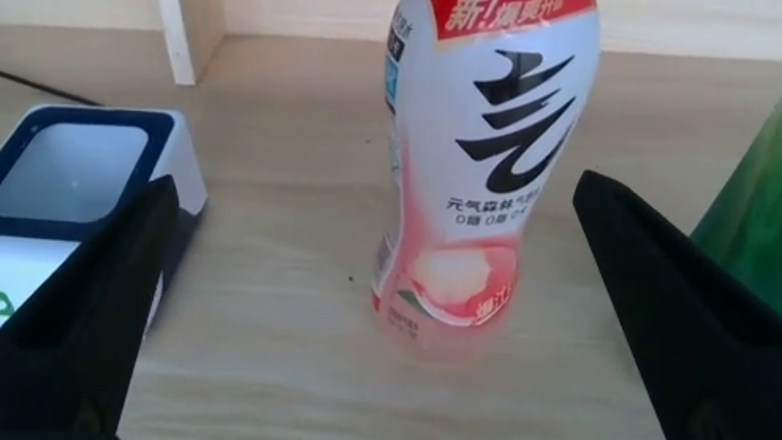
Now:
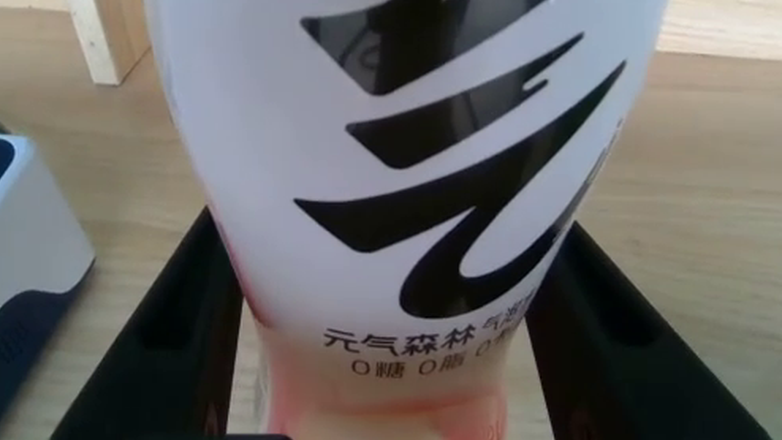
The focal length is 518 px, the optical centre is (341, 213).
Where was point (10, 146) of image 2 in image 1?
[170, 117]
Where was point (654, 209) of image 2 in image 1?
[584, 160]
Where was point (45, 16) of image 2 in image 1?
[126, 33]
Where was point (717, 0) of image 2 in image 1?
[636, 14]
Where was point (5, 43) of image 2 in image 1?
[101, 55]
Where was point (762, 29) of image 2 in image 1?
[671, 35]
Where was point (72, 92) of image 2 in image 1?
[161, 90]
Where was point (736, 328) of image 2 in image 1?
hidden
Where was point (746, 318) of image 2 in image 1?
hidden
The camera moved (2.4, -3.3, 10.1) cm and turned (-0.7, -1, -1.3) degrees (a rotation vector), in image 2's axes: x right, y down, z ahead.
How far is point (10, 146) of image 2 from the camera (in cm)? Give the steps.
Same point in image 1: (170, 117)
Lens distortion: small
Corrected for the turn = (170, 117) rotated by (0.7, 1, 1.3) degrees = (182, 107)
Disparity in x = 182 - 10 = 172 px
Pixels from centre = 182 - 341 = -159 px
Depth = (focal length * move right - pixels from centre * move ahead) / disparity = (518 * 2.4 - (-159) * 10.1) / 172 = (1243.2 - (-1605.9)) / 172 = 2849.1 / 172 = 16.6 cm
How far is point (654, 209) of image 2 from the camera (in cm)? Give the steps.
Same point in image 1: (584, 160)
Lens distortion: small
Corrected for the turn = (584, 160) rotated by (0.7, 1, 1.3) degrees = (597, 159)
Disparity in x = 597 - 654 = -57 px
Pixels from centre = 597 - 341 = 256 px
Depth = (focal length * move right - pixels from centre * move ahead) / disparity = (518 * 2.4 - 256 * 10.1) / (-57) = (1243.2 - 2585.6) / (-57) = -1342.4 / (-57) = 23.6 cm
